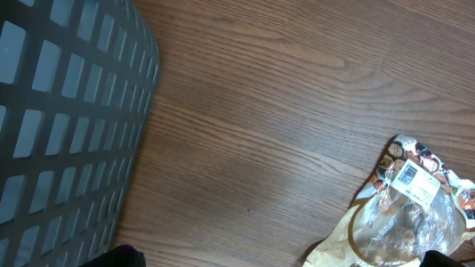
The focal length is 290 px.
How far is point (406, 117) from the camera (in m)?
0.373
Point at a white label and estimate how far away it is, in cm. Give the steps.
Location: (415, 183)
Endpoints: (399, 172), (434, 196)
Span in pixels = sqrt((434 - 399)**2 + (196 - 172)**2) = 42 px
Actual span ~ 4.9 cm
Distance from the camera = focal length * actual span / span in pixels = 290 * 4.9 / 42 = 33.8 cm
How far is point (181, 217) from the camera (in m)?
0.368
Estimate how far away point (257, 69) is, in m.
0.362
